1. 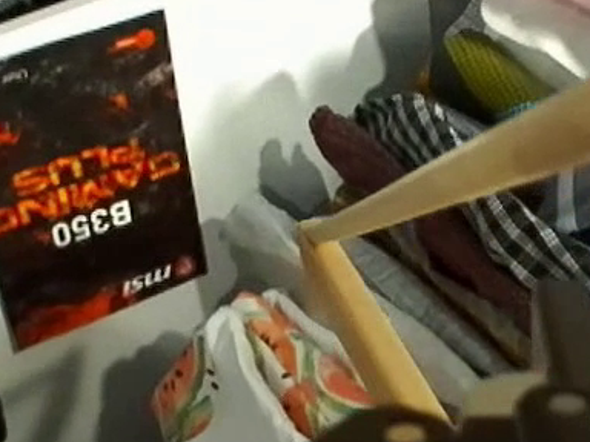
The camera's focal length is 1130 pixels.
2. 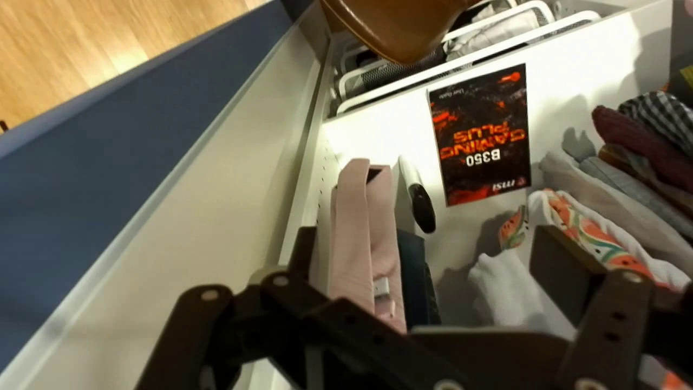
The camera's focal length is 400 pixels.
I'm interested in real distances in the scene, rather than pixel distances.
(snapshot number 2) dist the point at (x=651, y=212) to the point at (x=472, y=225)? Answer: That's roughly 31.5 cm.
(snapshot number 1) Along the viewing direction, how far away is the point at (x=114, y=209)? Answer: I'd say 78.2 cm.
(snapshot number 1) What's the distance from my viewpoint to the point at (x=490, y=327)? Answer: Close to 63.1 cm.
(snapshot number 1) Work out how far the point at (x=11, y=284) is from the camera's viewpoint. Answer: The camera is 78.2 cm from the point at (x=11, y=284).
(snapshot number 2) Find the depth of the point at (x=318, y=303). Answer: Looks like 10.1 cm.
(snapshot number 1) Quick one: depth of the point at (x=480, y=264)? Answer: Close to 60.9 cm.
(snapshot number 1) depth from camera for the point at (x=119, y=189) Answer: The point at (x=119, y=189) sits about 77.4 cm away.
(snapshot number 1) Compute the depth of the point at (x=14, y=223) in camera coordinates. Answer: Close to 75.7 cm.
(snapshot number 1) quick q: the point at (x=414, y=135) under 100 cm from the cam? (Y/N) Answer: Y.
